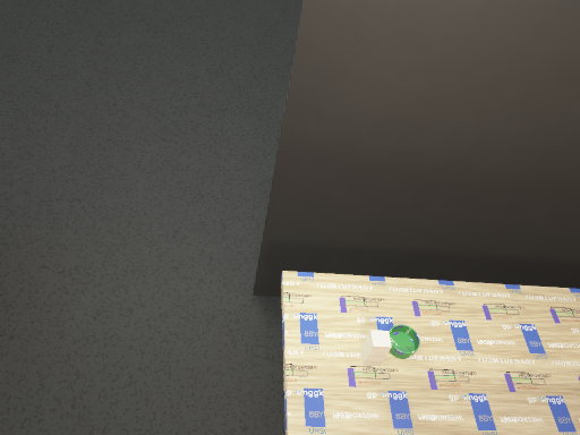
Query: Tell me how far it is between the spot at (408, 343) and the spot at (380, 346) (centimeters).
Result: ~12 centimeters.
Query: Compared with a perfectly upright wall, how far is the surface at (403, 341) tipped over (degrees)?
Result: ~89 deg.
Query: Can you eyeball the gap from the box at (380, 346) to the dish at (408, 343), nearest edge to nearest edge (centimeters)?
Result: ~2 centimeters.
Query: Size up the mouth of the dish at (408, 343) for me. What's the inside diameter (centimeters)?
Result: ~6 centimeters.
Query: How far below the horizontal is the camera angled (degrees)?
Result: ~47 deg.
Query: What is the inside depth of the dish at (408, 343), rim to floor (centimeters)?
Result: ~2 centimeters.
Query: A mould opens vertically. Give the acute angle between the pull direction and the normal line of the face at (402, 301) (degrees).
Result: ~0 deg.
